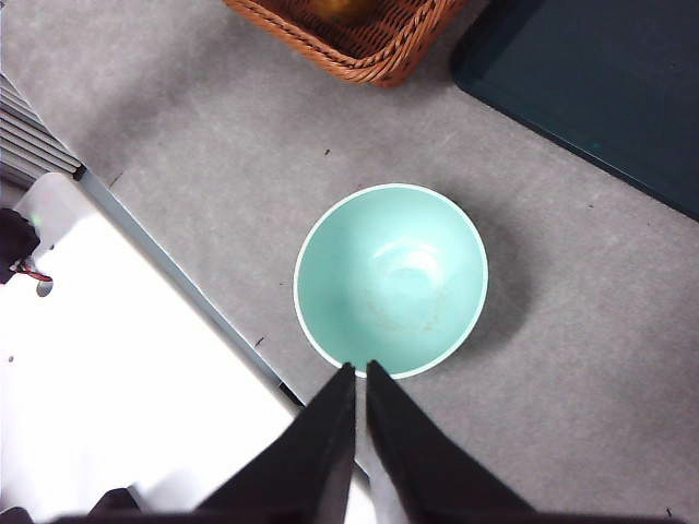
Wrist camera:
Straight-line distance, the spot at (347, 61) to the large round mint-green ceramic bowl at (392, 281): 15.4 cm.
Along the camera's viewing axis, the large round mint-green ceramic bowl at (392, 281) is 34.8 cm out.
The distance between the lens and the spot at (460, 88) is 37.3 cm.
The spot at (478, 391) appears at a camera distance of 31.3 cm.
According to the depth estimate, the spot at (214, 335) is 38.6 cm from the camera.
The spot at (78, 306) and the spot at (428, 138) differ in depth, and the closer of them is the spot at (428, 138).
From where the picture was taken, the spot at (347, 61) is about 33.6 cm away.
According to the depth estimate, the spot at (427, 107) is 37.9 cm from the camera.
